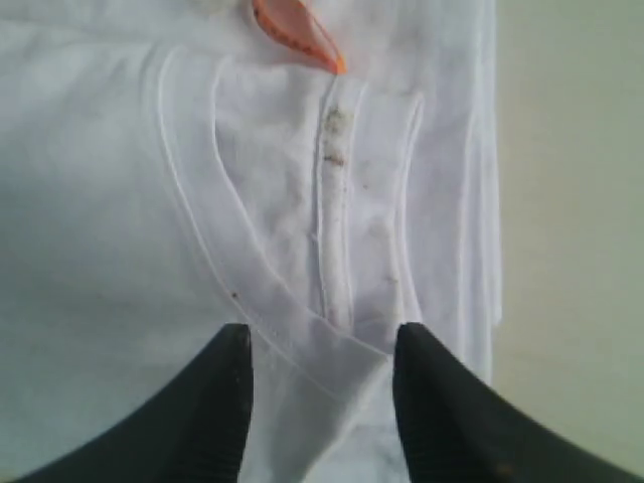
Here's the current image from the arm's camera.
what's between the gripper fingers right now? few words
a fold of white fabric
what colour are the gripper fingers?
The gripper fingers are black.
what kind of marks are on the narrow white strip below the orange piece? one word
Stains
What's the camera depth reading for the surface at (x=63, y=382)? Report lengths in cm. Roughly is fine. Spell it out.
twenty-one centimetres
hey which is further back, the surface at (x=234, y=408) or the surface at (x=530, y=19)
the surface at (x=530, y=19)
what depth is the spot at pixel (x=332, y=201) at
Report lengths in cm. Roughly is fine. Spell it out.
eighteen centimetres
